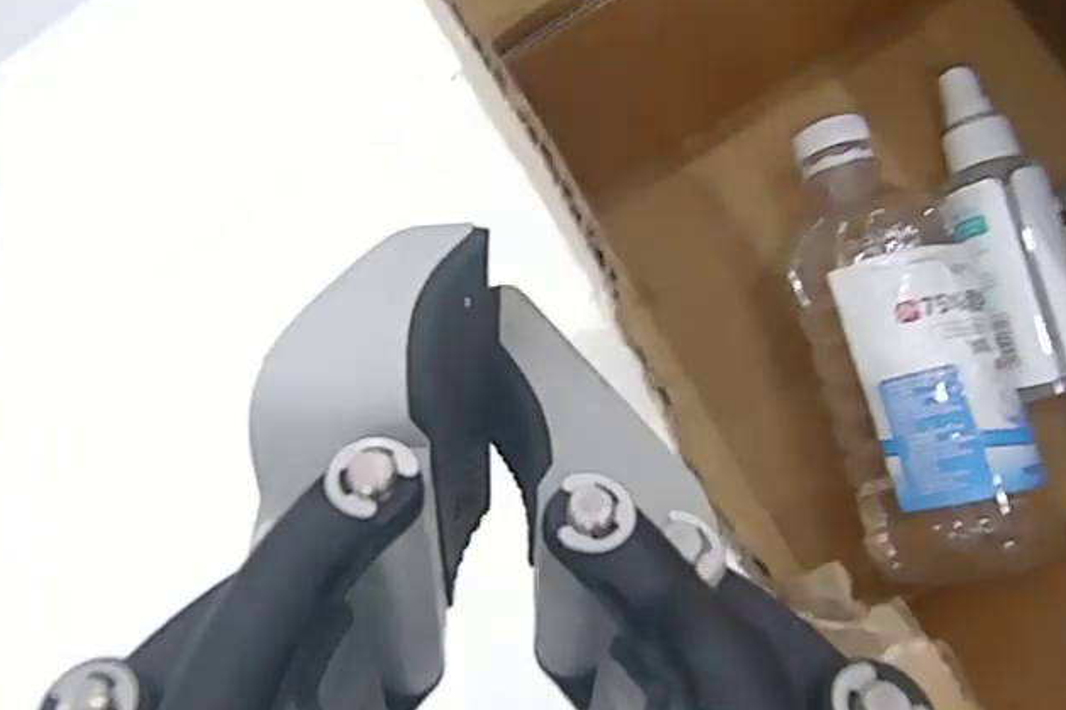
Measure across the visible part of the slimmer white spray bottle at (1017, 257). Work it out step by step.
True span: about 13.9 cm
Edges: (952, 67), (1063, 391)
Span in the image = sqrt((1063 - 952)^2 + (391 - 67)^2) = 342 px
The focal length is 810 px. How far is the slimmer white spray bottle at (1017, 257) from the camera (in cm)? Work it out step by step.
Depth = focal length * true span / span in the image = 810 * 13.9 / 342 = 32.9 cm
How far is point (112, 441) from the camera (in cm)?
44.0
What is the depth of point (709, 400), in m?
0.360
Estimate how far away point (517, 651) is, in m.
0.369
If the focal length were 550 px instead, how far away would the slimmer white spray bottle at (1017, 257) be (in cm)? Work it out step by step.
Depth = focal length * true span / span in the image = 550 * 13.9 / 342 = 22.4 cm
